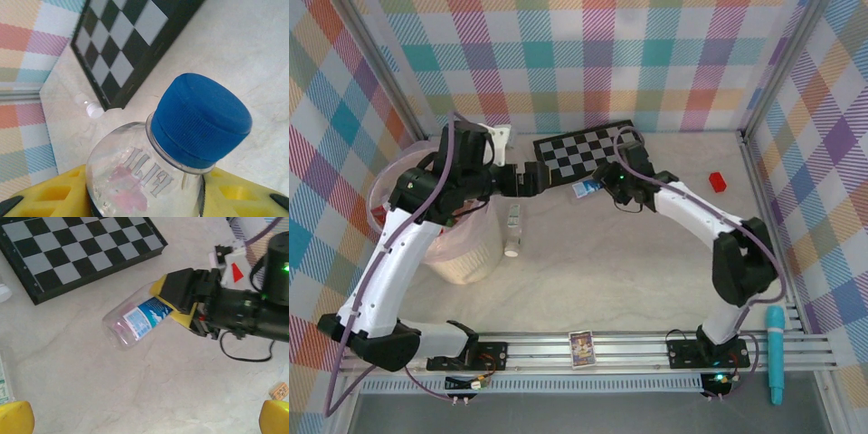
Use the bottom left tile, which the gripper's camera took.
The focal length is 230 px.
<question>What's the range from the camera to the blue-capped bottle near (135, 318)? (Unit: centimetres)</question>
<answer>31.2 centimeters</answer>
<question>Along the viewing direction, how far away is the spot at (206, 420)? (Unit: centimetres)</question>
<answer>49.6 centimeters</answer>
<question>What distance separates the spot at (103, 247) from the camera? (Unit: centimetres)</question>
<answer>50.6 centimeters</answer>
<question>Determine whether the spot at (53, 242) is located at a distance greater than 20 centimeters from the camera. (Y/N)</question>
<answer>Y</answer>
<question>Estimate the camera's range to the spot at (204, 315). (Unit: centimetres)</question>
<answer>29.1 centimeters</answer>
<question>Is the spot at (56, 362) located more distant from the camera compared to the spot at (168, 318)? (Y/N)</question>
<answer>N</answer>
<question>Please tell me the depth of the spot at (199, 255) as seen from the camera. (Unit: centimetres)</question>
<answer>68.1 centimeters</answer>
